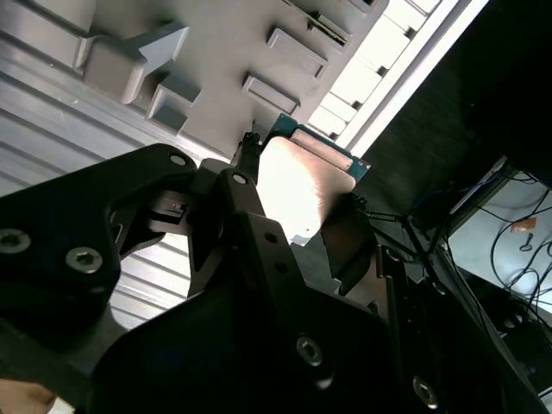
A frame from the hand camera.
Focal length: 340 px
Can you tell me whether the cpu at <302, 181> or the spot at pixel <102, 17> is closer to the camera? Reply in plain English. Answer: Measured from the camera, the closer of the cpu at <302, 181> and the spot at pixel <102, 17> is the cpu at <302, 181>.
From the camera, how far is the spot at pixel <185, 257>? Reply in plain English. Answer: The distance between the camera and the spot at pixel <185, 257> comes out to 46.7 centimeters.
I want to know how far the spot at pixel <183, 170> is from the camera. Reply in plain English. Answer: From where the picture was taken, the spot at pixel <183, 170> is about 10.1 centimeters away.
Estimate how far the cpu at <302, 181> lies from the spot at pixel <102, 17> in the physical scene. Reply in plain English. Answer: As the crow flies, the spot at pixel <102, 17> to the cpu at <302, 181> is 27.9 centimeters.
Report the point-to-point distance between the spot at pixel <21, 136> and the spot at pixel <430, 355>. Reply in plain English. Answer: The spot at pixel <21, 136> and the spot at pixel <430, 355> are 44.3 centimeters apart.
